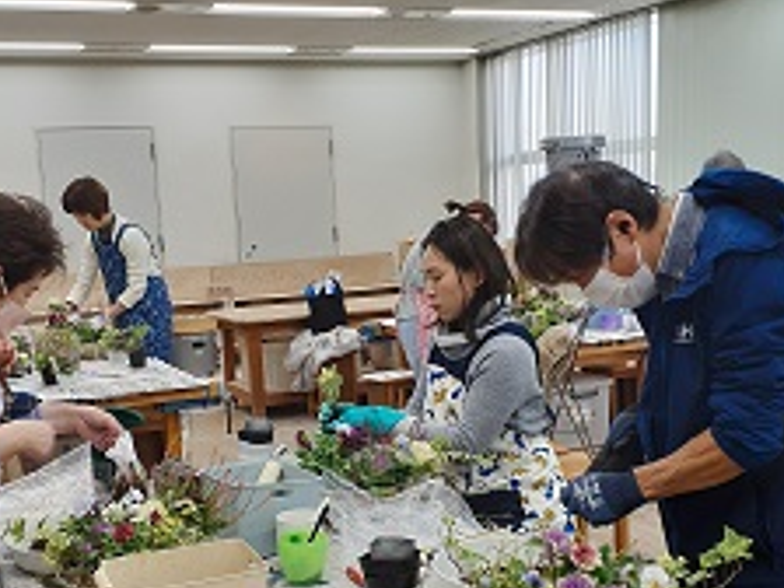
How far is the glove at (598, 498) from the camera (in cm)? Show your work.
Edges: (562, 500), (646, 500)
Actual span ≈ 12.9 cm
Span in the image = 646 - 562 = 84 px
Focal length ≈ 1090 px
Depth = focal length * actual span / span in the image = 1090 * 12.9 / 84 = 167.4 cm
